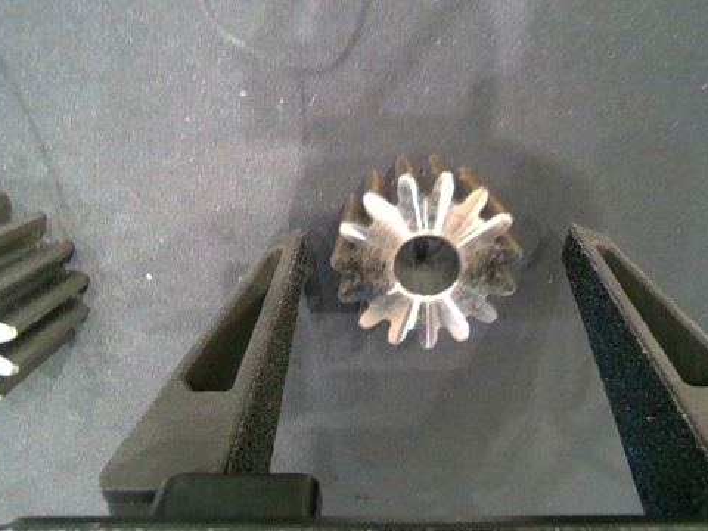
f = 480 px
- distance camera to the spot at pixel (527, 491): 16.1 centimeters
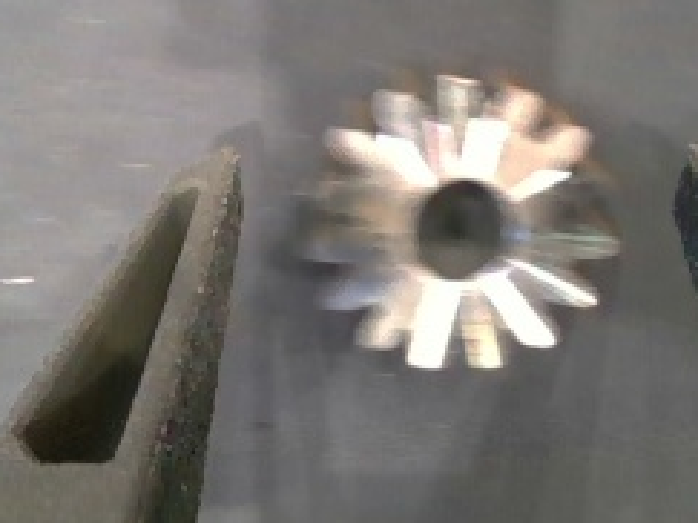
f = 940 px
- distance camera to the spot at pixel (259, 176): 15.2 centimeters
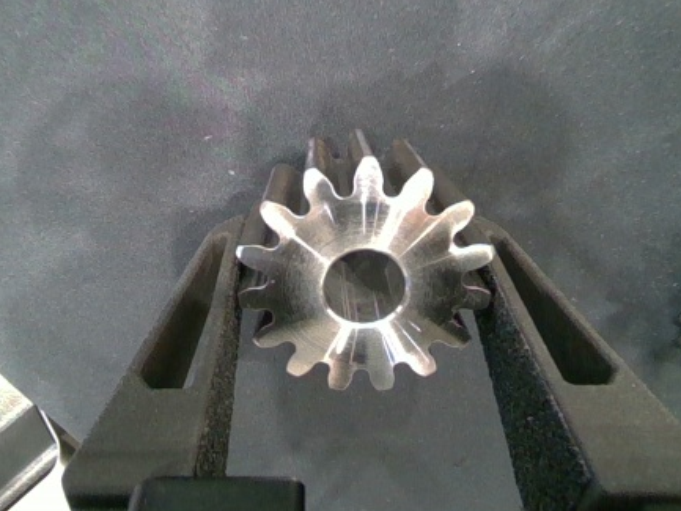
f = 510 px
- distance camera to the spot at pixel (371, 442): 17.9 centimeters
